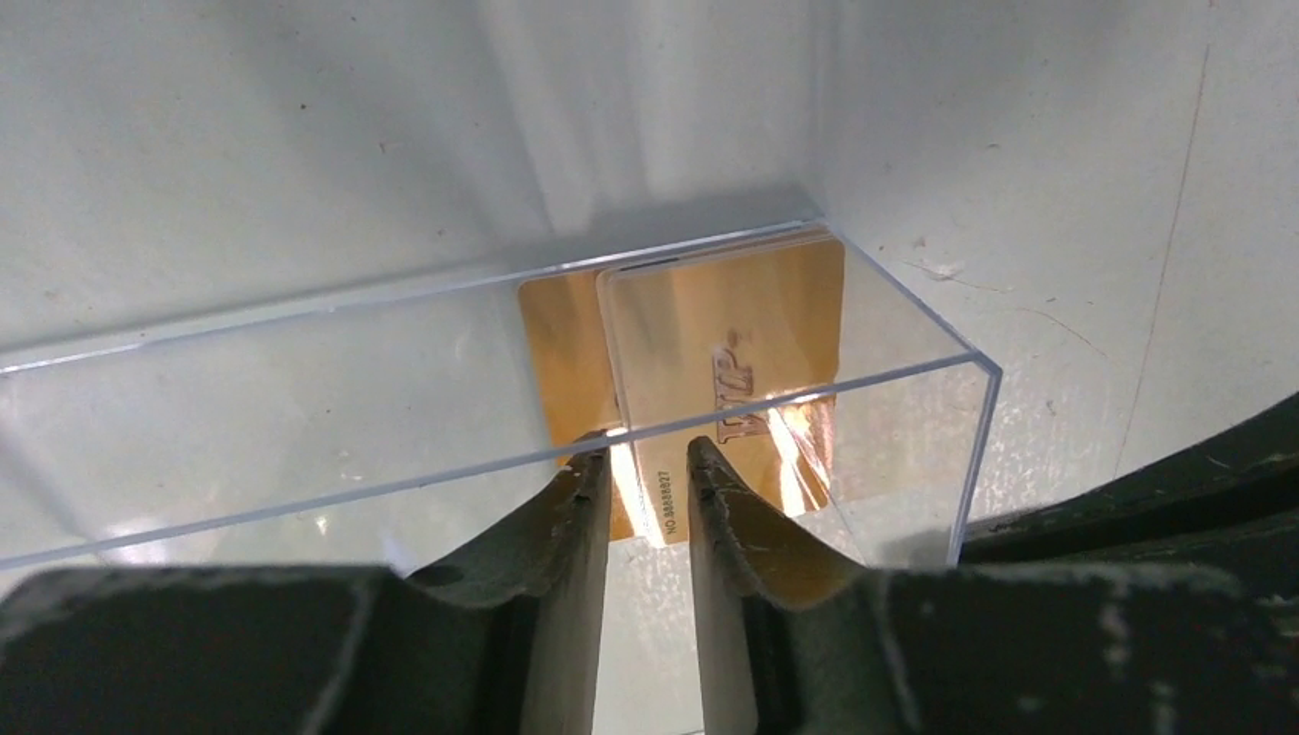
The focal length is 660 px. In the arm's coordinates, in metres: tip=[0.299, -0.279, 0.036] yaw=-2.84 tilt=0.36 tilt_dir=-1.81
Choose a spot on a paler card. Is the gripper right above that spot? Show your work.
Paler card: pixel (720, 360)
Going straight down, the gripper lands at: (634, 409)
Error right in the image ~ 0.021 m
Error up in the image ~ 0.012 m
Image right, in the arm's axes = (cos(yaw), sin(yaw)) = (cos(-2.84), sin(-2.84)) = (-0.955, -0.297)
Image up, in the arm's axes = (-sin(yaw), cos(yaw)) = (0.297, -0.955)
Move = error right * image right + error up * image up = 0.021 * (-0.955, -0.297) + 0.012 * (0.297, -0.955) = (-0.016, -0.018) m
Target = tip + move = (0.299, -0.279) + (-0.016, -0.018) = (0.283, -0.297) m
Distance to move = sqrt((-0.016)**2 + (-0.018)**2) = 0.024 m
Lined up (within 0.02 m)? 0.024 >= 0.02, so no
